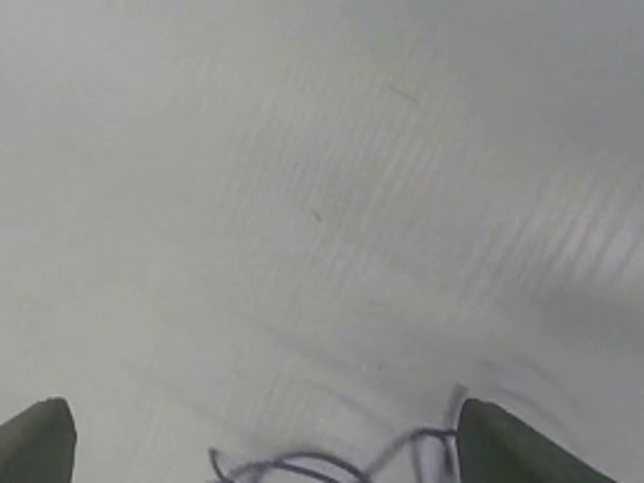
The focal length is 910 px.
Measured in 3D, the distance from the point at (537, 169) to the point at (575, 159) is 0.010 metres.
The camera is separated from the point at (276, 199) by 0.283 metres.
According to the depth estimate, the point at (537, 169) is 0.255 metres from the camera.
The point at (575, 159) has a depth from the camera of 0.252 metres.
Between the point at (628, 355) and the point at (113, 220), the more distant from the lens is the point at (113, 220).
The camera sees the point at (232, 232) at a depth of 0.288 metres.
